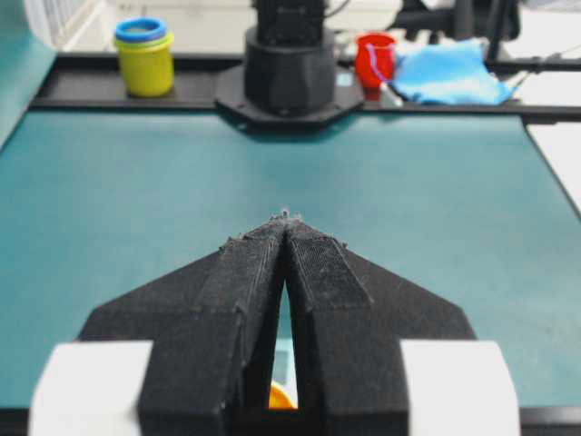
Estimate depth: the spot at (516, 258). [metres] It's about 0.56m away.
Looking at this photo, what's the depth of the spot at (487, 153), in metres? Approximately 0.72m.
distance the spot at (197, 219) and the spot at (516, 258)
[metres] roughly 0.32m
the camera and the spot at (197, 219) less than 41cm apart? No
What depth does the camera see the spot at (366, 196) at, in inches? It's 25in away.
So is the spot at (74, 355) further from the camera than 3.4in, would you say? No
